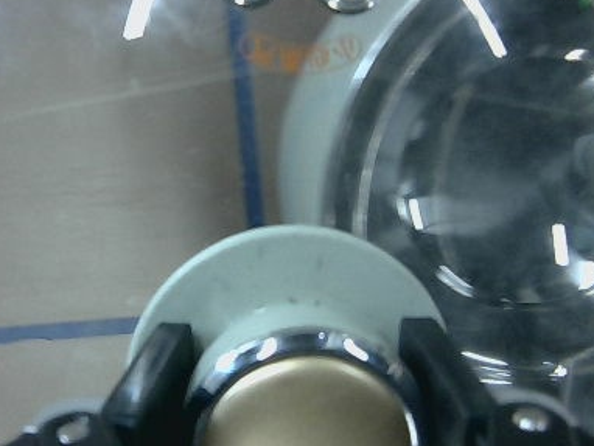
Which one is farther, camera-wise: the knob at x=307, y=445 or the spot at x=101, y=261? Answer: spot at x=101, y=261
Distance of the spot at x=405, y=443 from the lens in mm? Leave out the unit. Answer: 128
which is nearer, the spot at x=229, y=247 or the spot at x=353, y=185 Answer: spot at x=229, y=247
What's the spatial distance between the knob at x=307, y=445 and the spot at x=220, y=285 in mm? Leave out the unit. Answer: 34
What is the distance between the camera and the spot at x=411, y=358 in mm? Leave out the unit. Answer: 145
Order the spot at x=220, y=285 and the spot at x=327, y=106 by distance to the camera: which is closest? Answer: spot at x=220, y=285
